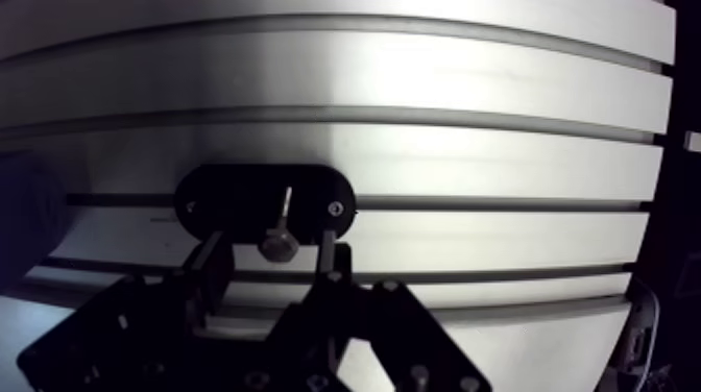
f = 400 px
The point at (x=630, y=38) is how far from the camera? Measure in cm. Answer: Around 19.0 centimetres.
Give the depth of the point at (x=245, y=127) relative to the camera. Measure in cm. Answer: Around 21.0 centimetres.
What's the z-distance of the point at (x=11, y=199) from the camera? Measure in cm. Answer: Around 18.6 centimetres.
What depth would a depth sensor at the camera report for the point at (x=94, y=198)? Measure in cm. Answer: Around 22.9 centimetres.
